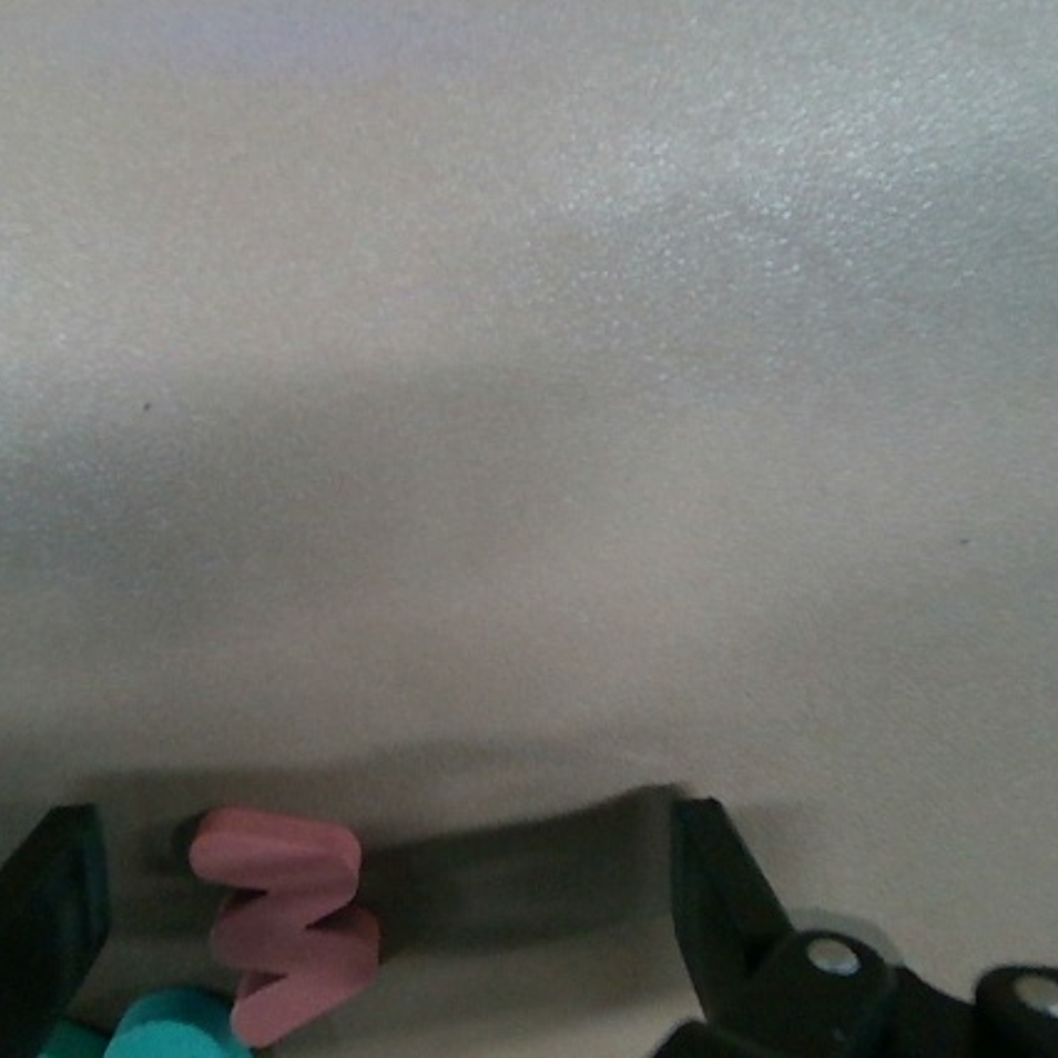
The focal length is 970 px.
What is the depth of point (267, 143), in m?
0.135
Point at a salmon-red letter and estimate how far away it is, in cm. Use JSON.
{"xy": [287, 922], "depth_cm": 14.3}
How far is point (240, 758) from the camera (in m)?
0.147
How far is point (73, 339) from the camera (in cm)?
13.9
